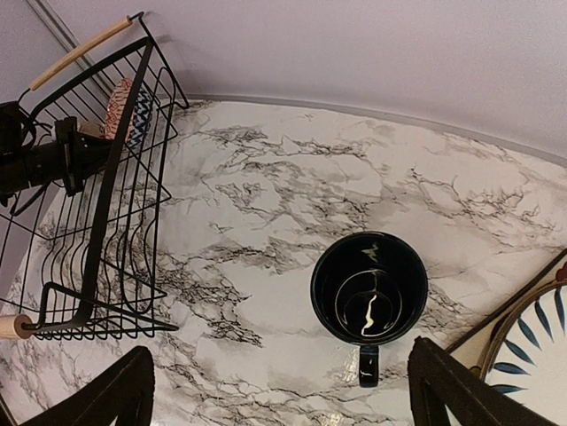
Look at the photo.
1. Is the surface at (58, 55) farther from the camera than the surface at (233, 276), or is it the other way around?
the surface at (58, 55)
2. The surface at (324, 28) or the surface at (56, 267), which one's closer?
the surface at (324, 28)
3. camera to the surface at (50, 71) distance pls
~400 millimeters
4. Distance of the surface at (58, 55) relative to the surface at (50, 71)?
~180 millimeters
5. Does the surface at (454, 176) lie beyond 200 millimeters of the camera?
yep
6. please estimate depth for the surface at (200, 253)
~370 millimeters
